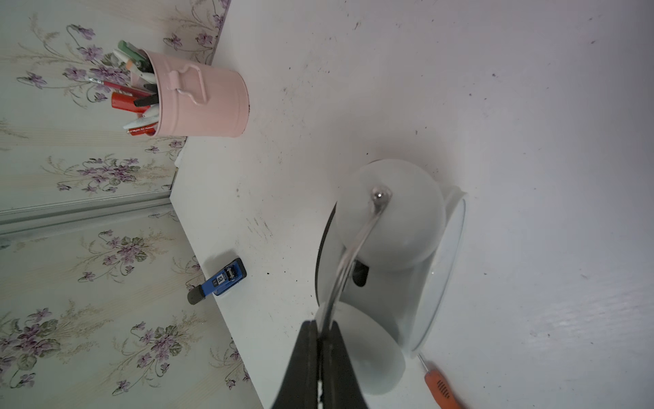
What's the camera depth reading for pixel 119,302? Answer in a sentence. Looking through the camera, pixel 119,302 is about 479 mm away.
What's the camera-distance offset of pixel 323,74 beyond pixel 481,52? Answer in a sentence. Along the viewing axis, pixel 323,74 lies beyond pixel 481,52 by 86 mm.
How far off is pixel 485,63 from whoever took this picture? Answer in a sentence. As far as I can tell, pixel 485,63 is 165 mm from the camera.
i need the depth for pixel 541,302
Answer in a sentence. Measured from the camera, pixel 541,302 is 170 mm away.
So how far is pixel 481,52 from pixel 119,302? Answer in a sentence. From pixel 481,52 to pixel 119,302 it is 694 mm.
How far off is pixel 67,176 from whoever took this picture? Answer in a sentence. From the lens, pixel 67,176 is about 438 mm away.
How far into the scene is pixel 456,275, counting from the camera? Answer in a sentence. The z-distance from the camera to pixel 456,275 is 203 mm.
